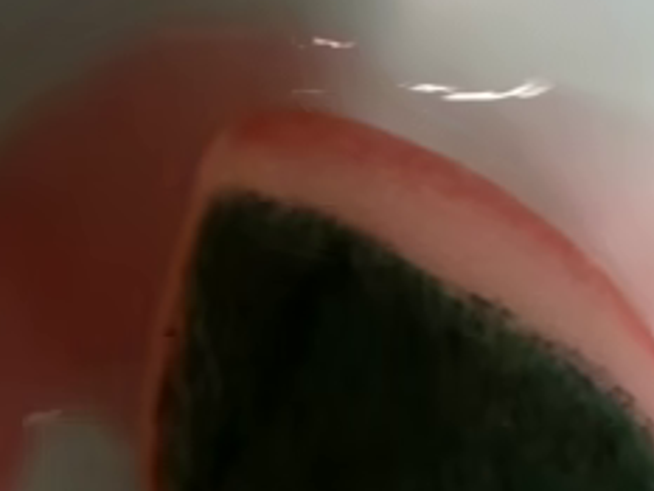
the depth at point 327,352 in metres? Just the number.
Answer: 0.074
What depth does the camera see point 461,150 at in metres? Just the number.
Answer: 0.088
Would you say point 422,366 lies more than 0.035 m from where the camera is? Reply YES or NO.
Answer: YES
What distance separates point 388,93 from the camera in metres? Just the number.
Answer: 0.087
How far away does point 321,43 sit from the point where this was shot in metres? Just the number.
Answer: 0.085
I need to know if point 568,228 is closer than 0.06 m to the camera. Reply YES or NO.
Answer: NO
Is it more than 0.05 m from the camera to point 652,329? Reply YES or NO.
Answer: YES
